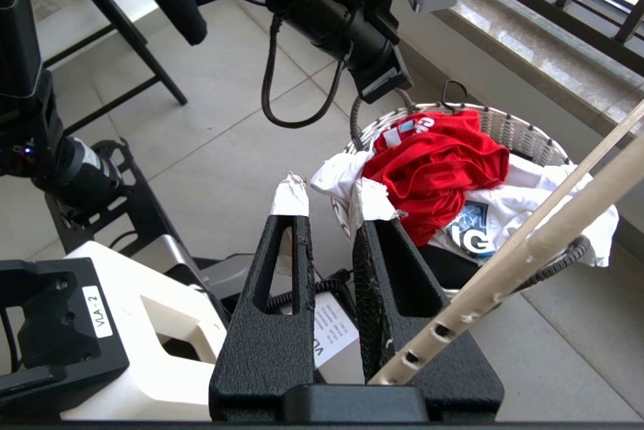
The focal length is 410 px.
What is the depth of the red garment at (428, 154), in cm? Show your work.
True size ≈ 15.2 cm
Edges: (401, 120), (465, 201)
Size in pixels = √((465 − 401)² + (201 − 120)²) = 103 px
Depth = focal length × true size ÷ size in pixels = 410 × 15.2 ÷ 103 = 60.5 cm
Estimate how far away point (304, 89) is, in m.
1.250
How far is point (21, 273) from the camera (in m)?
0.266
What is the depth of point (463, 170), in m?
0.574
